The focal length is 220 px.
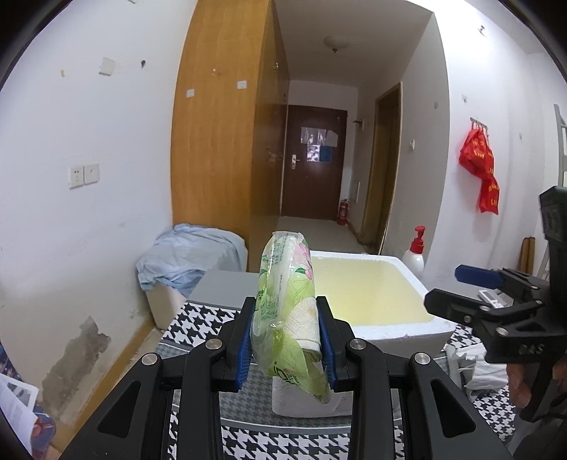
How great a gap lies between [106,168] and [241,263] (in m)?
0.986

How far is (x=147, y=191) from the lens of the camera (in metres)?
1.089

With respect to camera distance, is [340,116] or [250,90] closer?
[250,90]

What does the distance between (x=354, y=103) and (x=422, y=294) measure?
4016 millimetres

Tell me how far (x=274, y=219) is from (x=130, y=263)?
2182mm

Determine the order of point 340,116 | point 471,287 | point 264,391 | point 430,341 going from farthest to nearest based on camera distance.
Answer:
point 340,116, point 471,287, point 264,391, point 430,341

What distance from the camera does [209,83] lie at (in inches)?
41.84

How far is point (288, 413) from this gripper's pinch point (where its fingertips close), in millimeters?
186

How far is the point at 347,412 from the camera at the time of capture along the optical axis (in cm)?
20.8

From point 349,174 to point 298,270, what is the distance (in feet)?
12.800

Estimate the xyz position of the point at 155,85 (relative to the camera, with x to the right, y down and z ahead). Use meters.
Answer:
(-0.777, -0.959, 0.858)

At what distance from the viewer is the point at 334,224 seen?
147.03 inches

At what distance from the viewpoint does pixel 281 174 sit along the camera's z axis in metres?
3.653

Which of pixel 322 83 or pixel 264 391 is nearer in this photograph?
pixel 264 391

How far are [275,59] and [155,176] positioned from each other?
1.554 metres

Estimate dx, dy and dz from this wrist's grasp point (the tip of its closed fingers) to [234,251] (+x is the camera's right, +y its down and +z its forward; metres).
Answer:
(-0.311, -0.003, 1.184)

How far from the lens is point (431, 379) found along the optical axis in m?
0.053

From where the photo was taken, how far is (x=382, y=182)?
2544mm

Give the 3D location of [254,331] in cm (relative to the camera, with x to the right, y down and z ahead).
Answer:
(-1.4, 3.8, 9.1)

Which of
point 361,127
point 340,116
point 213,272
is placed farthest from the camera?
point 340,116

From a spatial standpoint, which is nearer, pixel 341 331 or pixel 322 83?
pixel 341 331

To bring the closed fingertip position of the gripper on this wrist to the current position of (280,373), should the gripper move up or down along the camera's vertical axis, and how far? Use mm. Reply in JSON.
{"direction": "down", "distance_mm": 20}

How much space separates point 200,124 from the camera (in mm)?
1178

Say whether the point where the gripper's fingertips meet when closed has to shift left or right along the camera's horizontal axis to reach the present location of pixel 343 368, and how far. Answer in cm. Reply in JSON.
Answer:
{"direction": "right", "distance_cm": 2.2}

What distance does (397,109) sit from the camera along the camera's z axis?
69.74 inches

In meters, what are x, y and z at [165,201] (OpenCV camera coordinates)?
(-0.818, -0.309, 1.310)

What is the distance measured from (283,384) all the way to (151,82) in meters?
1.480
